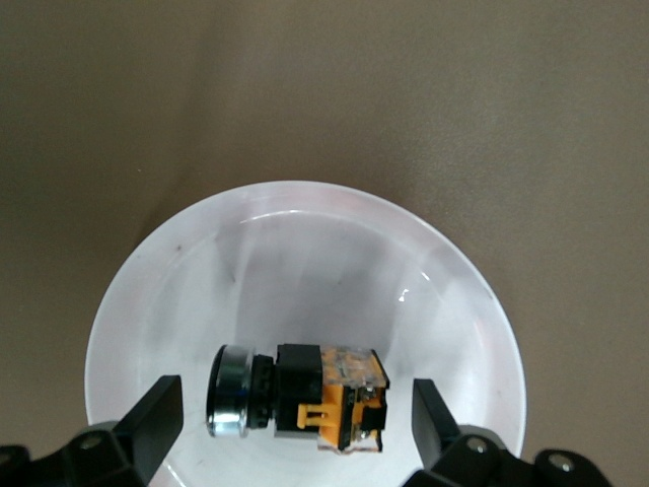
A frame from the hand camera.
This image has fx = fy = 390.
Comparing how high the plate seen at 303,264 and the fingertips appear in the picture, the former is higher.
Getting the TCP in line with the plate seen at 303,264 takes 0.1 cm right and 5.0 cm up.
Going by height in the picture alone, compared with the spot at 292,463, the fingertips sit higher.
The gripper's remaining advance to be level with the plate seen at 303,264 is 1.5 cm.
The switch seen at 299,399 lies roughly 2.0 cm from the fingertips.
